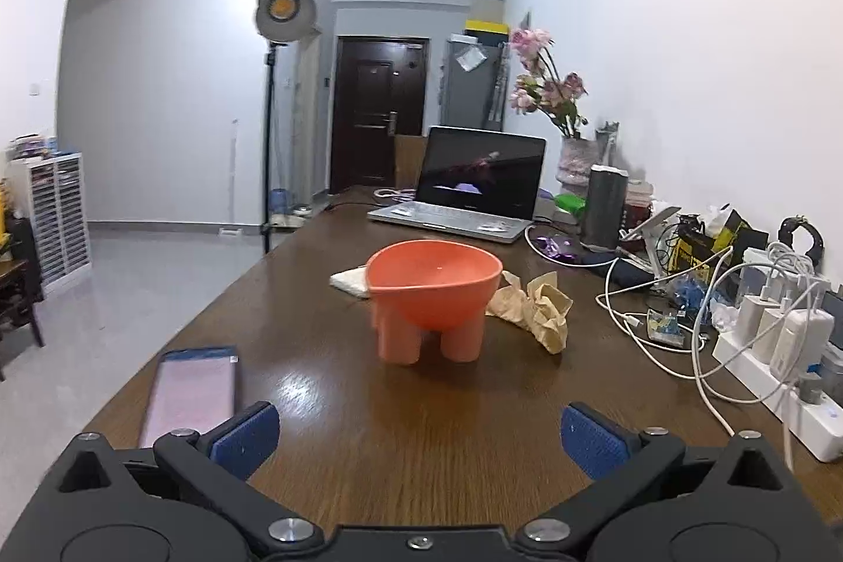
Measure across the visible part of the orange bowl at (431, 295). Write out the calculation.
True size: about 11.3 cm
Edge pixels: (370, 304), (491, 299)
Apparent size = sqrt((491 - 370)^2 + (304 - 299)^2) = 121 px
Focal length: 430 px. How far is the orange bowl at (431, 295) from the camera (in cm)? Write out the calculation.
Distance from the camera = focal length * true size / apparent size = 430 * 11.3 / 121 = 40.2 cm
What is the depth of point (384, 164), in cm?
540.4
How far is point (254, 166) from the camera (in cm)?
340.8
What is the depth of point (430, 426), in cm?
32.9
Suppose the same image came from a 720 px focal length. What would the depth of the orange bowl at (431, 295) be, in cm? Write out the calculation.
Distance from the camera = focal length * true size / apparent size = 720 * 11.3 / 121 = 67.2 cm
